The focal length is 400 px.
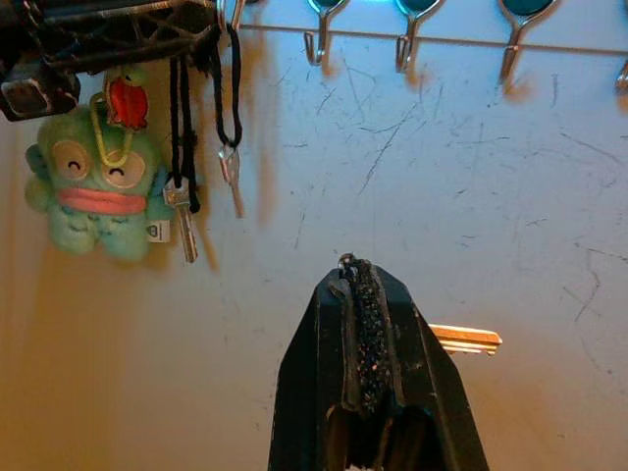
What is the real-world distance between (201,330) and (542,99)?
23.7cm

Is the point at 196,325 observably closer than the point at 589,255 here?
No

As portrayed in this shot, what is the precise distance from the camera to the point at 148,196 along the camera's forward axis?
0.803 ft

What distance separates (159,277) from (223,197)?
0.084 m

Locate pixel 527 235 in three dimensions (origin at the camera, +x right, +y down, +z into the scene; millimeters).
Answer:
(94, 2, 174)

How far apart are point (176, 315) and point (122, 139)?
0.125 meters

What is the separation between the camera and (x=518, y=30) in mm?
155

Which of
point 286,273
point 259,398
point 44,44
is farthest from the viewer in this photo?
point 259,398

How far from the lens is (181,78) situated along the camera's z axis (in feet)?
0.727

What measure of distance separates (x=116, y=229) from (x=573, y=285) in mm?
245

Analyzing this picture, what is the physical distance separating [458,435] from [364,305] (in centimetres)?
3.1

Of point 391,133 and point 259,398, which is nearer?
point 391,133

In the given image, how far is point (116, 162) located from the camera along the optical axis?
0.218 meters

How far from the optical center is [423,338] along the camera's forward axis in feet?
0.262

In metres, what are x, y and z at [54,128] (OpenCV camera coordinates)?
(-0.143, -0.056, 0.215)

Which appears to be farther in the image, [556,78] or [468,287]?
[468,287]

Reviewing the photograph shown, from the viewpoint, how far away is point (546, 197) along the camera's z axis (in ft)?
0.548

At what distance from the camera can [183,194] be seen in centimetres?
24.0

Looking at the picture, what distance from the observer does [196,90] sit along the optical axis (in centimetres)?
22.4

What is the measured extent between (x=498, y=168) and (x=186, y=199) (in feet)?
0.565

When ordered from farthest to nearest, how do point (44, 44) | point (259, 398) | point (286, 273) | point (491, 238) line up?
point (259, 398) > point (286, 273) > point (491, 238) > point (44, 44)

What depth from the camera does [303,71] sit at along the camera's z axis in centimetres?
19.7

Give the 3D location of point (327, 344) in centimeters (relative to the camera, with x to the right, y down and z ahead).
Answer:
(0.3, 2.3, 7.7)
